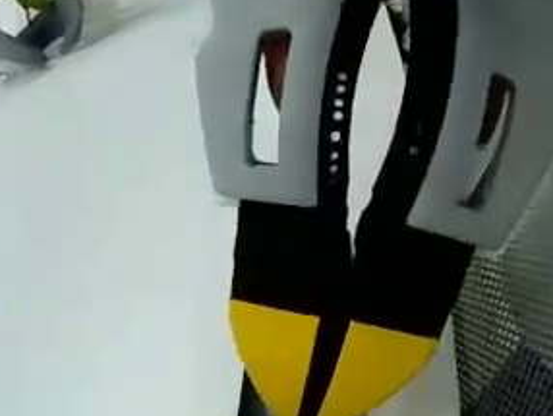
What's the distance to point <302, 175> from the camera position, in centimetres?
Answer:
7.5 centimetres.
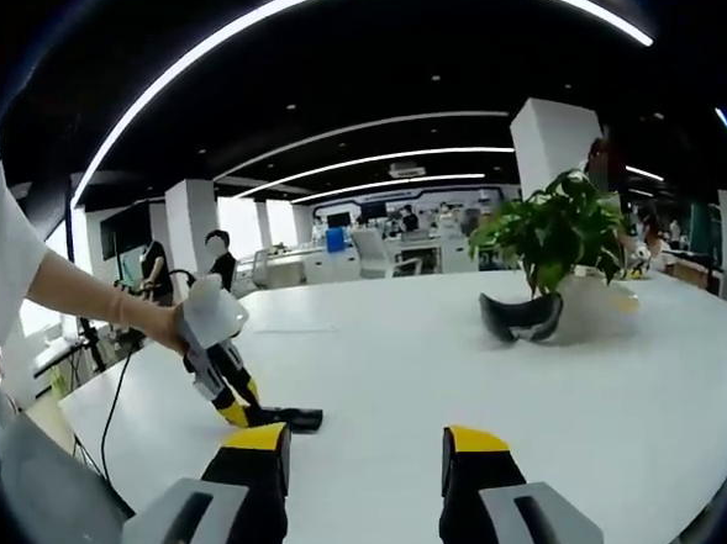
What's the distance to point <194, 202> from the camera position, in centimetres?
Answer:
345.8 centimetres.
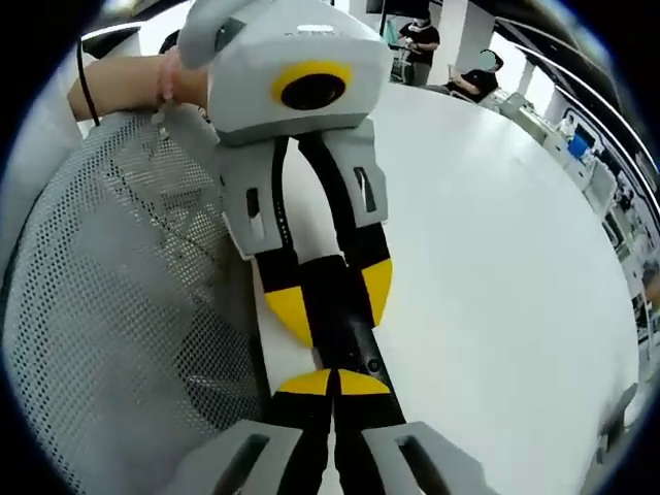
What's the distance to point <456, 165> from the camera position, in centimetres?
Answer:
27.0 centimetres.
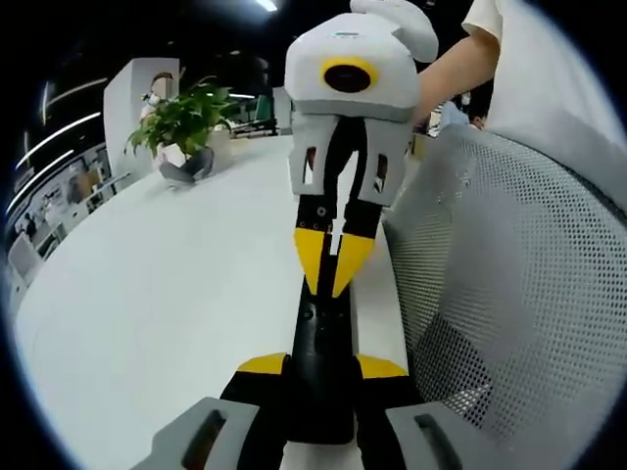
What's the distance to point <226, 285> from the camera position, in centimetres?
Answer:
17.6 centimetres.
